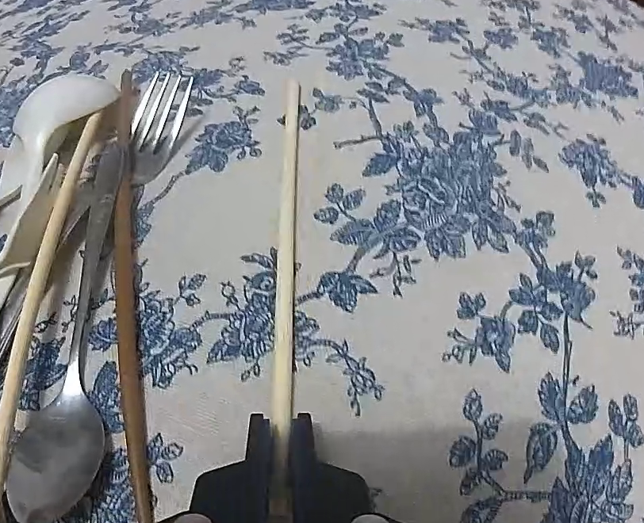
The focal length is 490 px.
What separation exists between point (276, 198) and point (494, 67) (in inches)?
6.77

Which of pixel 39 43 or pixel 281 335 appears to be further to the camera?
pixel 39 43

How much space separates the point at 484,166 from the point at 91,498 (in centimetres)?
19.3

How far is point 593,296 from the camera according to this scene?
0.163m

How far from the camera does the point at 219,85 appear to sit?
232mm

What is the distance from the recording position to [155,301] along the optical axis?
15.1 centimetres

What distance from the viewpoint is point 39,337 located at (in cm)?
14.0

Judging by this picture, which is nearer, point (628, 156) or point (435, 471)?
point (435, 471)

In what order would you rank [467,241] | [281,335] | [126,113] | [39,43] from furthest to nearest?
[39,43], [126,113], [467,241], [281,335]

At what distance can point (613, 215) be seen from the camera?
0.192m

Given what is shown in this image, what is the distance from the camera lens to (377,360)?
14.2 centimetres

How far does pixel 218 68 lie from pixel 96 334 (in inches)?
6.36

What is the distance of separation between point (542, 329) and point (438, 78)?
0.504 ft

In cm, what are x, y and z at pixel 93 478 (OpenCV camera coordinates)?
(-6.0, 5.7, 11.0)

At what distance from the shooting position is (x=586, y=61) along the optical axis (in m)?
0.293

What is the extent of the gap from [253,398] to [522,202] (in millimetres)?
133

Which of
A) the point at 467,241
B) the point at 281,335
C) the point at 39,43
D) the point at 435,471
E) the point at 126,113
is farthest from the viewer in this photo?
the point at 39,43

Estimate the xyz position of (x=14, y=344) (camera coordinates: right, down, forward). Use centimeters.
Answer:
(-9.1, 2.3, 12.4)

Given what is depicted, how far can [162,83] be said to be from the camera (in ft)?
0.761

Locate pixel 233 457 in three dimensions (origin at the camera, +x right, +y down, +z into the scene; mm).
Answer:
(-23, 52, 122)

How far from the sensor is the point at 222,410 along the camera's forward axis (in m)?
0.130

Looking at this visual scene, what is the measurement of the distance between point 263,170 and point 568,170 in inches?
5.51

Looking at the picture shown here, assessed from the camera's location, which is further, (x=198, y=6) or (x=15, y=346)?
(x=198, y=6)
